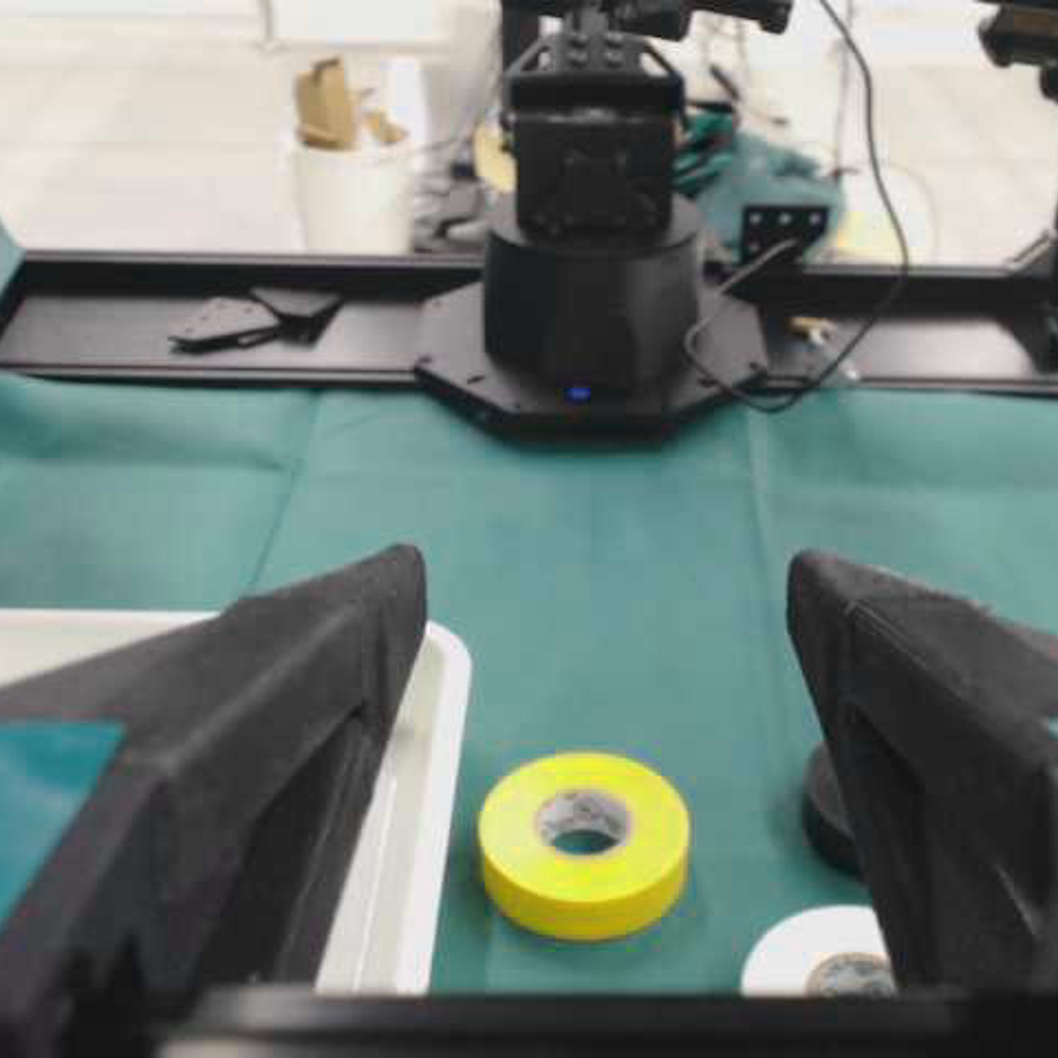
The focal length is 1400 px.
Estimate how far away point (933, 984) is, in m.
0.123
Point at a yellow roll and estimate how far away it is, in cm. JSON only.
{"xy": [607, 893], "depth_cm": 47.2}
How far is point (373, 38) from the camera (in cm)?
335.5
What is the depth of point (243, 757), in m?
0.104
